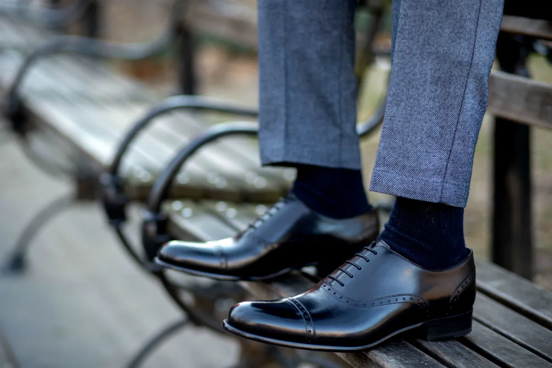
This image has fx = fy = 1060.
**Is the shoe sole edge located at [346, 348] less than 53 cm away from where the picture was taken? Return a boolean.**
False

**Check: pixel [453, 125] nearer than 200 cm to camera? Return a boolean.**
True

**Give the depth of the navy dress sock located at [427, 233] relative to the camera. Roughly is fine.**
120 cm from the camera.

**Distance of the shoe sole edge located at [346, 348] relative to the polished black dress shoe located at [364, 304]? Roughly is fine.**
That's roughly 5 cm.

